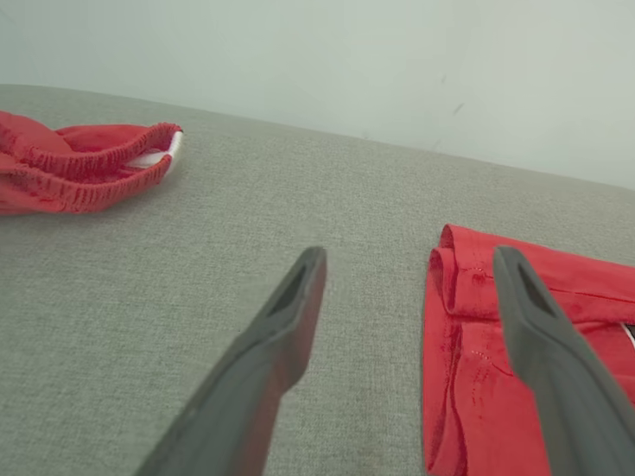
> please estimate depth for the point at (27, 448)
Use cm.
17.5 cm
> Say whether the point at (390, 288) sits closer to the lens than the point at (633, 138) does. Write 1 for yes and 0 for no.
1
> Determine the additional camera distance of the point at (576, 265) over the point at (497, 445). Use cm.
6.4 cm
> Which object lies further away from the lens, the point at (146, 339) or the point at (398, 27)?
The point at (398, 27)
> Estimate the true distance between the point at (497, 445) and the point at (390, 288). Use cm.
9.9 cm
> distance from the point at (146, 339) to the point at (576, 265) in cm?
24.0 cm
